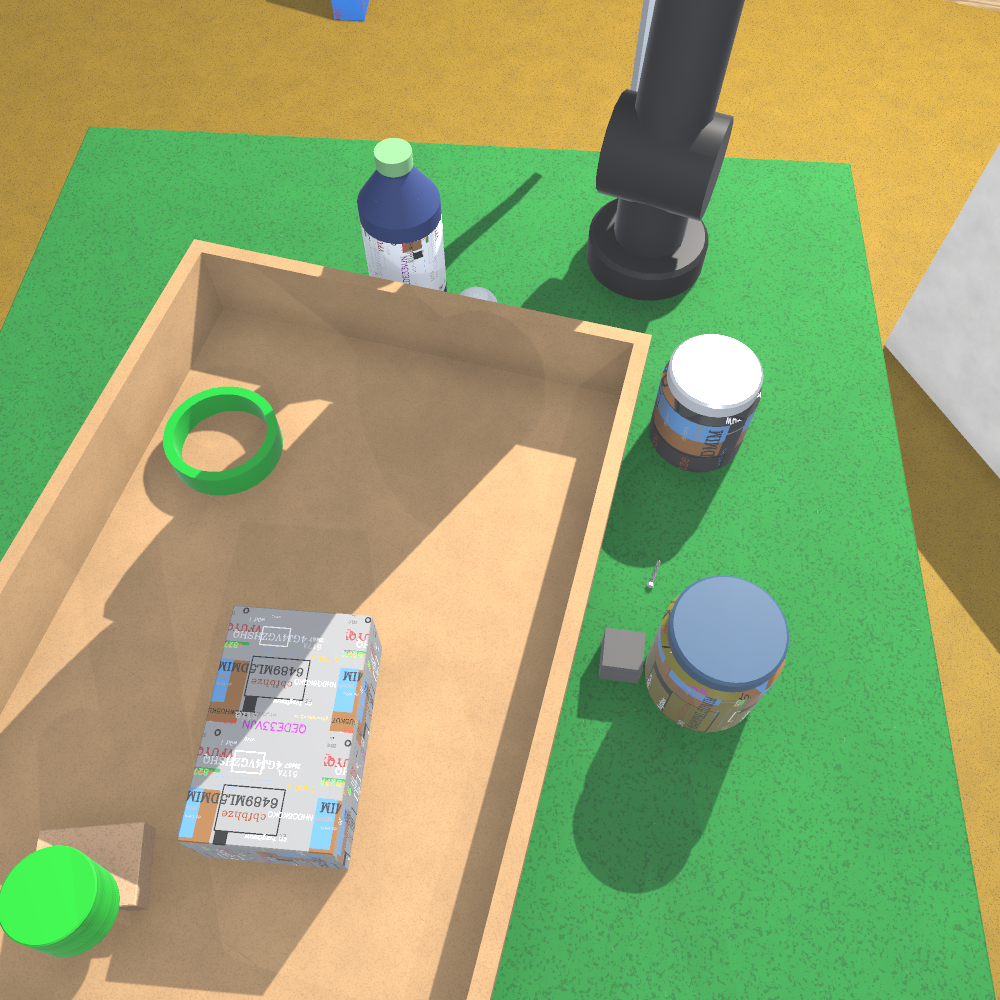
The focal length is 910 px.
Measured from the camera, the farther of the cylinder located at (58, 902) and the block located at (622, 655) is the block.
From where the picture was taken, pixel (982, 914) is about 138.9 cm away.
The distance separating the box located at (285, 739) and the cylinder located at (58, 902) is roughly 15.2 cm.
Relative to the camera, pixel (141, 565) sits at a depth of 71.4 cm.
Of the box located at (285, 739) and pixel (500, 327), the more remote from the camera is pixel (500, 327).
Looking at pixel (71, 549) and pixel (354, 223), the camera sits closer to pixel (71, 549).
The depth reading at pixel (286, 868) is 60.5 cm.
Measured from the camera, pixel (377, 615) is 69.4 cm away.
